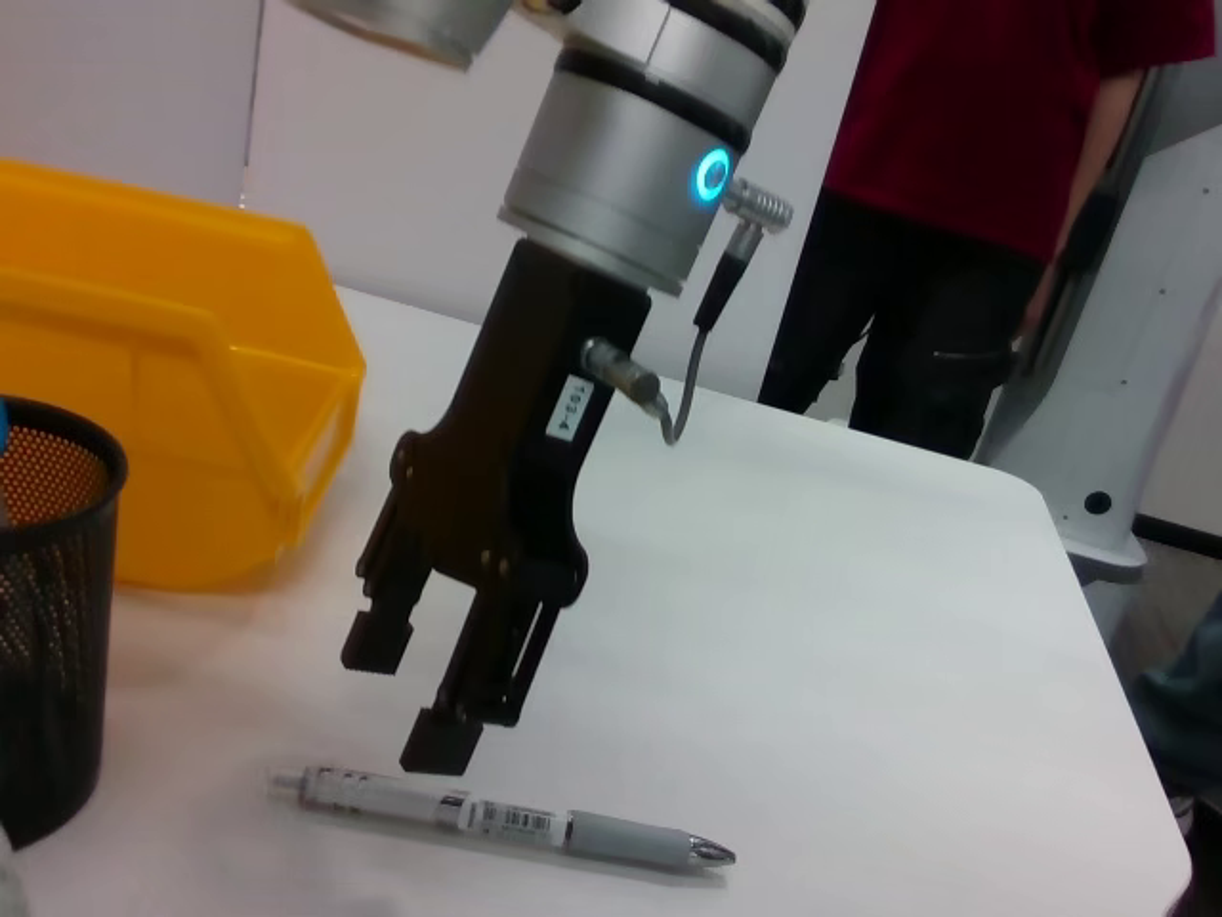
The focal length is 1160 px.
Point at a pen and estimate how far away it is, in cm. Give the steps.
Position in the image: (501, 818)
Endpoints: (271, 779), (736, 861)
Size in the image = √((736 − 271)² + (861 − 779)²) = 472 px
Real size ≈ 15.0 cm
Depth = focal length × real size ÷ size in the image = 1160 × 15.0 ÷ 472 = 36.9 cm
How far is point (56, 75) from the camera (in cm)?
82.6
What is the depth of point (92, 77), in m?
0.82
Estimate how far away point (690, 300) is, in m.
0.84
